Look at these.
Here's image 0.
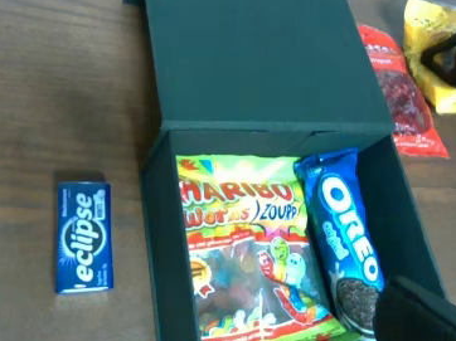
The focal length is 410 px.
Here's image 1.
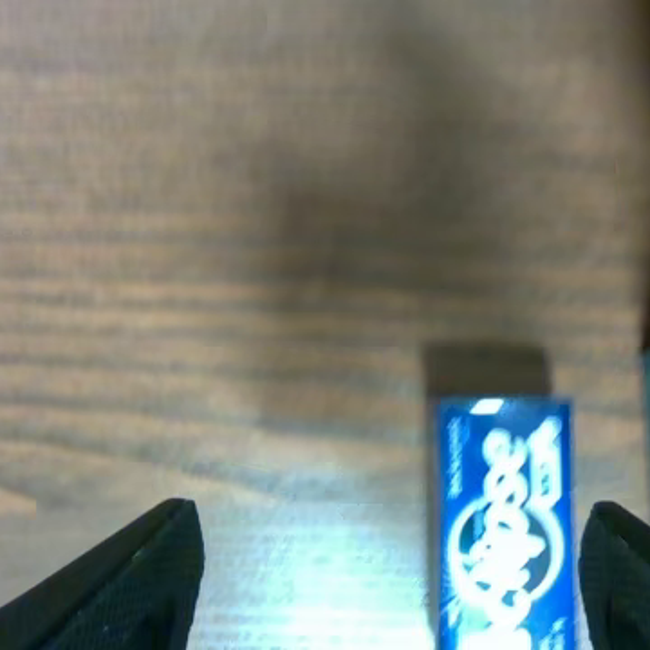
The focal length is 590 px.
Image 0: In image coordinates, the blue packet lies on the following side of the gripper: right.
